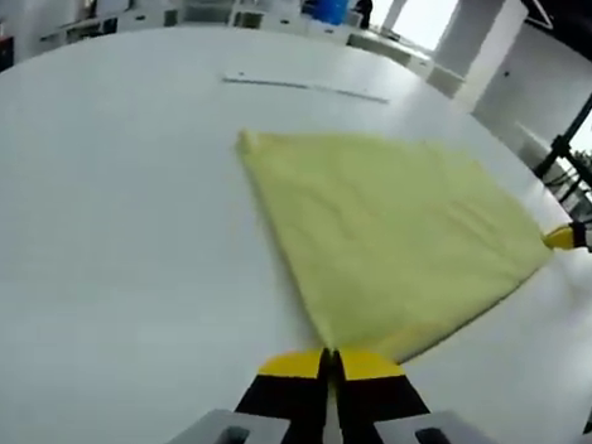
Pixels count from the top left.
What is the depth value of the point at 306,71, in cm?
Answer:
43.9 cm
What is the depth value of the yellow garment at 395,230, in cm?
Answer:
18.8 cm
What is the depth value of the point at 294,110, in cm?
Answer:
30.2 cm
